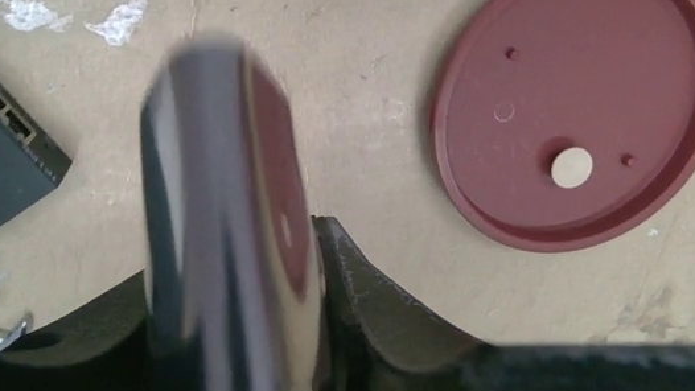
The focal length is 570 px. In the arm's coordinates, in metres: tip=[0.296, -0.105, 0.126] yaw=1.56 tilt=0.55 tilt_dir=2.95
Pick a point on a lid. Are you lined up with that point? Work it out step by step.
Lid: at (580, 93)
Going straight down, the gripper lands at: (253, 107)
Error right in the image ≈ 0.155 m
Error up in the image ≈ 0.005 m
Image right, in the arm's axes = (cos(yaw), sin(yaw)) = (cos(1.56), sin(1.56)) = (0.011, 1.000)
Image up, in the arm's axes = (-sin(yaw), cos(yaw)) = (-1.000, 0.011)
Move = error right · image right + error up · image up = 0.155 · (0.011, 1.000) + 0.005 · (-1.000, 0.011) = (-0.003, 0.155) m
New position = tip + move = (0.296, -0.105) + (-0.003, 0.155) = (0.293, 0.050) m
Length of the move = √((-0.003)² + 0.155²) = 0.155 m
Lined up (within 0.02 m)? 0.155 ≥ 0.02, so no
